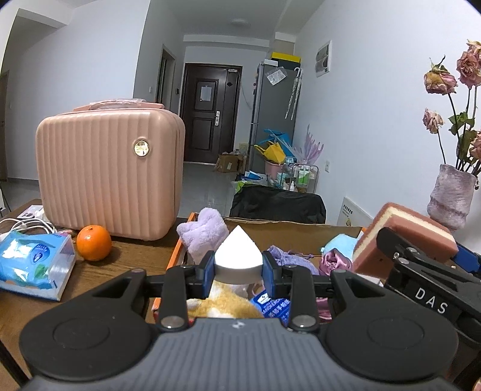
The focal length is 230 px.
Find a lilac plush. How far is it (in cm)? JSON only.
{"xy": [203, 235], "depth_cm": 23.7}
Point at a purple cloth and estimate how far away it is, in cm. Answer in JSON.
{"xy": [284, 257], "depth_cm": 33.1}
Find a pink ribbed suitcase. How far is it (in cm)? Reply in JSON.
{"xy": [109, 167], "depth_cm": 32.5}
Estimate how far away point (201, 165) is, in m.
4.580
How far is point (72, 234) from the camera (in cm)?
35.4
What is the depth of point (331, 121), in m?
1.691
